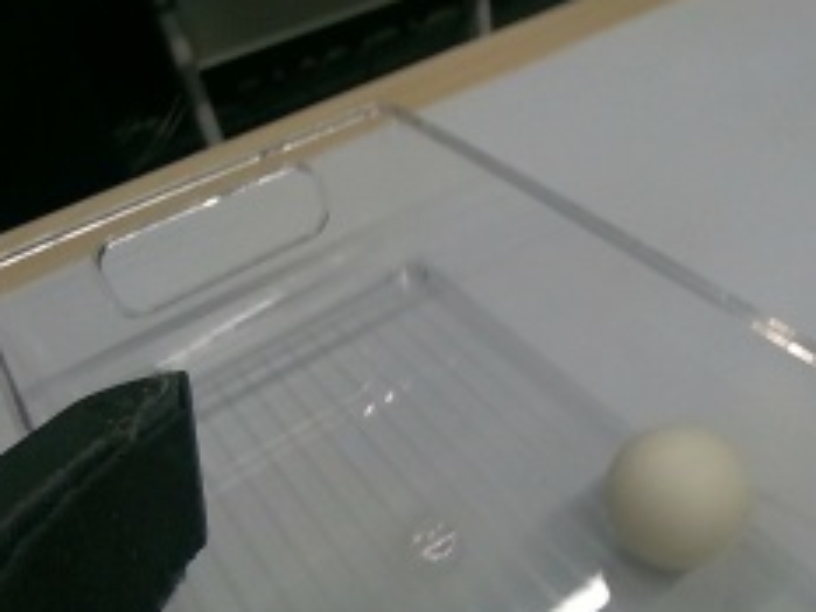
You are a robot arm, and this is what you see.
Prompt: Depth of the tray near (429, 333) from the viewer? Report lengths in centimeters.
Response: Roughly 32.0 centimeters from the viewpoint.

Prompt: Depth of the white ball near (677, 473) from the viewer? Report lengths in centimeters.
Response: Roughly 21.2 centimeters from the viewpoint.

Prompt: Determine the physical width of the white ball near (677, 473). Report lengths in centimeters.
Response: roughly 3.9 centimeters

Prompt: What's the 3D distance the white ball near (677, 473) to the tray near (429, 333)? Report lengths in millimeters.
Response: ~141 millimeters

